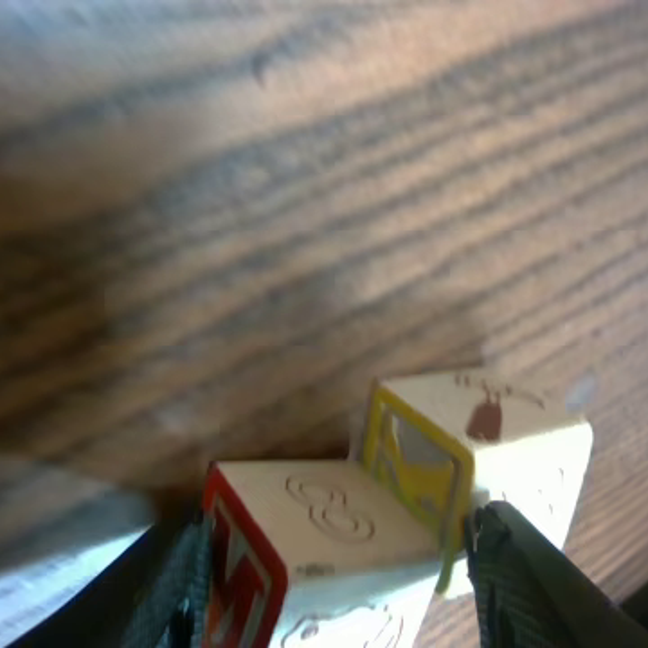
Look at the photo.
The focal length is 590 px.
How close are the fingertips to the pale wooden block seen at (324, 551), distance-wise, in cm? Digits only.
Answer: 0.7
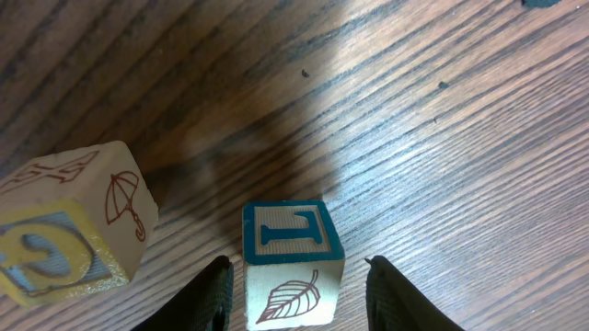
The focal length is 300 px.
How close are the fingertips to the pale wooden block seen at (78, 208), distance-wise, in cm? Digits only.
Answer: 6.1
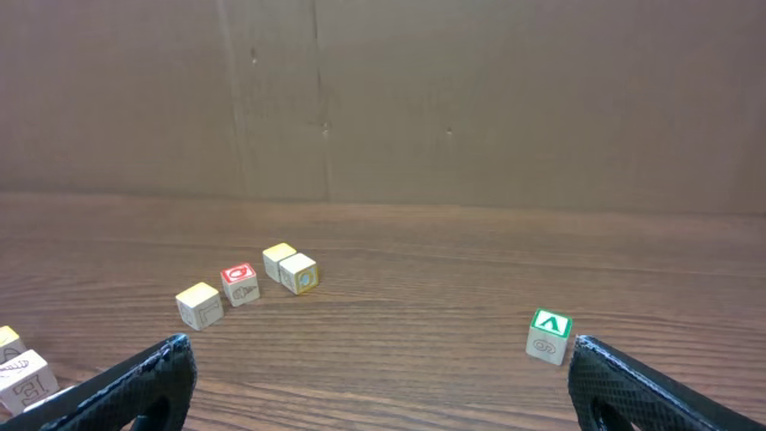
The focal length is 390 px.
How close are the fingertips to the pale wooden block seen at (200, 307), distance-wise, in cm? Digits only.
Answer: 32.6
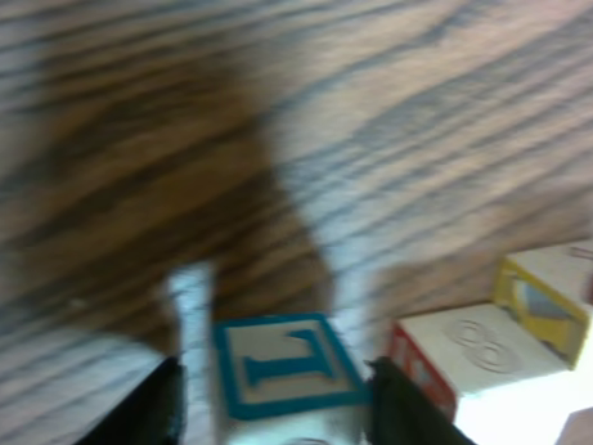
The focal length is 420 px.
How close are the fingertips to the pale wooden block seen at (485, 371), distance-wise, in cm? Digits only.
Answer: 5.0
